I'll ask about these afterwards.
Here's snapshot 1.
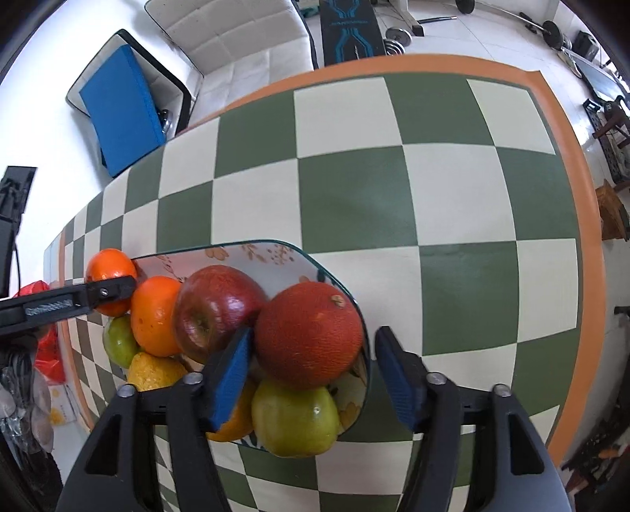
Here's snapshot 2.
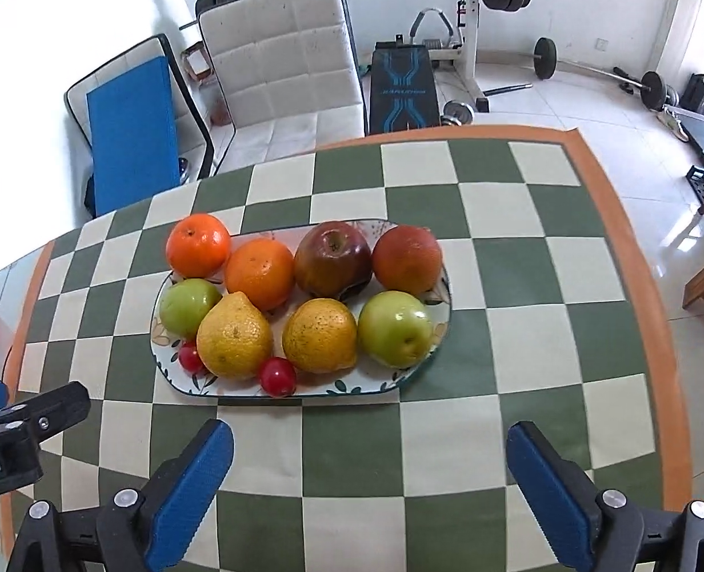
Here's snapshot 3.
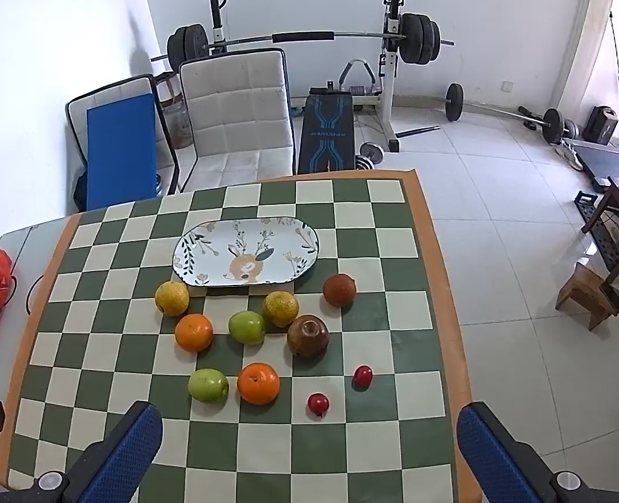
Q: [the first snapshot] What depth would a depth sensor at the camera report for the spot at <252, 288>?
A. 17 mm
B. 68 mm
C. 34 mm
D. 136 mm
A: D. 136 mm
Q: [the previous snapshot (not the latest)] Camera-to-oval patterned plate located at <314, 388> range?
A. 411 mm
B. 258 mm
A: B. 258 mm
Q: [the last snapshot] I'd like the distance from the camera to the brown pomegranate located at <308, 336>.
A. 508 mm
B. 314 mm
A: A. 508 mm
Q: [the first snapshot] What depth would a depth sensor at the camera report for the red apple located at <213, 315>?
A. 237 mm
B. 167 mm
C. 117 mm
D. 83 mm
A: C. 117 mm
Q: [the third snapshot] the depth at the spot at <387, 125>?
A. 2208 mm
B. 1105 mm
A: A. 2208 mm
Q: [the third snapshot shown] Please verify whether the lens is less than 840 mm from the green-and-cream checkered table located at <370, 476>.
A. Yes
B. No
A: A. Yes
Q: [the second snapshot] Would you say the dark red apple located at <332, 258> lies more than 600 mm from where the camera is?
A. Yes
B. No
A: B. No
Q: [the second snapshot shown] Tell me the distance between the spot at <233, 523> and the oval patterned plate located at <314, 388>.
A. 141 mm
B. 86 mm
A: A. 141 mm
